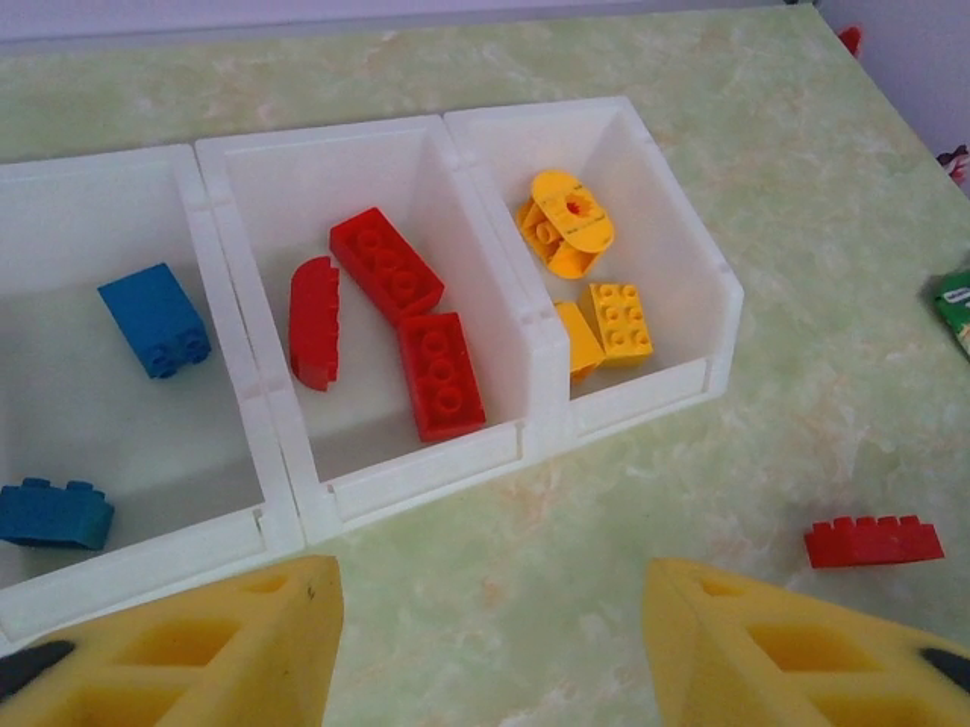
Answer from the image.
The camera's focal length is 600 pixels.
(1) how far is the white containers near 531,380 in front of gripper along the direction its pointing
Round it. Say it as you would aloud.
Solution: Seventeen centimetres
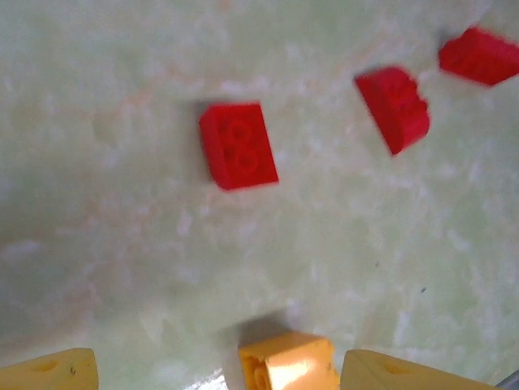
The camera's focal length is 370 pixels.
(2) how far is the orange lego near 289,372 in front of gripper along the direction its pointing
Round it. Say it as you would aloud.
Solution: Six centimetres
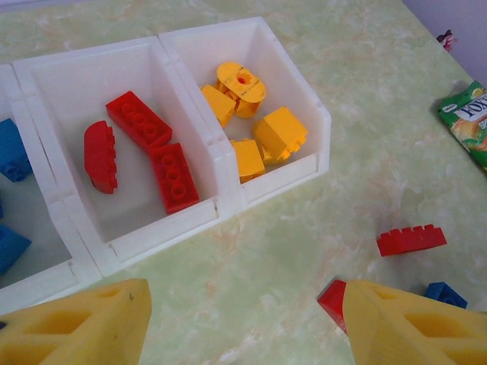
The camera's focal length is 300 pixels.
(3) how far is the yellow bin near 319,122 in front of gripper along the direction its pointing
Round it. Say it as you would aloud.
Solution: Twenty-two centimetres
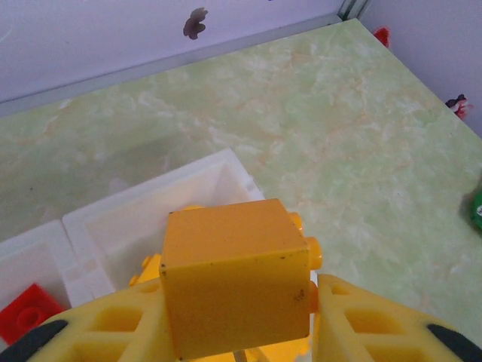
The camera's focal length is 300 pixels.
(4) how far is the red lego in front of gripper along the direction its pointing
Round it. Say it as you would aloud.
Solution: Five centimetres
